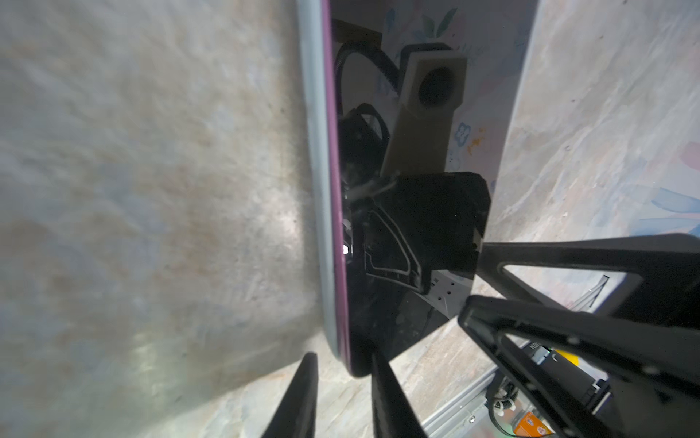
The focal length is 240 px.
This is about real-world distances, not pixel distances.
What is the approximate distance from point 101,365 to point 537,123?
0.188 meters

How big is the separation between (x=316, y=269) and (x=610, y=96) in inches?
8.30

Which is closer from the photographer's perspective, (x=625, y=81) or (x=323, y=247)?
(x=323, y=247)

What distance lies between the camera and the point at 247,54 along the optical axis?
52 millimetres

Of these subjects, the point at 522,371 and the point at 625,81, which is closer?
the point at 522,371

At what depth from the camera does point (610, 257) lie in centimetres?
10.0

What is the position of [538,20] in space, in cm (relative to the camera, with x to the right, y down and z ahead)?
(7.4, -7.3, 9.3)

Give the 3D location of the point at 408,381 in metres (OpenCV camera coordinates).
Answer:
(0.045, 0.102, 0.171)

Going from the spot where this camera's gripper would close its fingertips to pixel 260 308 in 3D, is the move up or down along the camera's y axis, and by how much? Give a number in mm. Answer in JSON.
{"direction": "up", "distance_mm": 25}

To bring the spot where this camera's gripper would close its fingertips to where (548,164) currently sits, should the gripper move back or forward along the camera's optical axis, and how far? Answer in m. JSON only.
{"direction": "forward", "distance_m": 0.054}

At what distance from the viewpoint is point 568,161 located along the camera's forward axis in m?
0.162

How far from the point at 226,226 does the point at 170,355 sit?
0.131ft

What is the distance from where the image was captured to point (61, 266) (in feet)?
0.164

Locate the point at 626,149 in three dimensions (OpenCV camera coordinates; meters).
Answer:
(0.250, -0.062, 0.216)

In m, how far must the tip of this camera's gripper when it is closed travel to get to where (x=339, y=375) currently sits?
0.033

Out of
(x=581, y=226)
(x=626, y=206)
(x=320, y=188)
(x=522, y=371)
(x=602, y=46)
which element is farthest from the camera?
(x=626, y=206)

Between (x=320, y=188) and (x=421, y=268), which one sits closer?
(x=320, y=188)

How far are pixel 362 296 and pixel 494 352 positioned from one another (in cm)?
5.8

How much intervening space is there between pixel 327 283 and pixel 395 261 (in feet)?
0.082

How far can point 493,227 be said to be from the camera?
14.3 cm

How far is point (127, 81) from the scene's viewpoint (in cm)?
4.4

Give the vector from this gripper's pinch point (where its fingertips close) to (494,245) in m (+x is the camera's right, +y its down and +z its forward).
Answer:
(0.076, -0.041, 0.027)

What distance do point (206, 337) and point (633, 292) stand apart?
0.167m

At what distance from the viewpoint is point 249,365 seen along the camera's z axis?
0.087m

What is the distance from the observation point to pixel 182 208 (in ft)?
0.187

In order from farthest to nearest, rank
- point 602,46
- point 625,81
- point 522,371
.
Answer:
point 625,81 → point 602,46 → point 522,371

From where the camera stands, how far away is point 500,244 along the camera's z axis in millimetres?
120
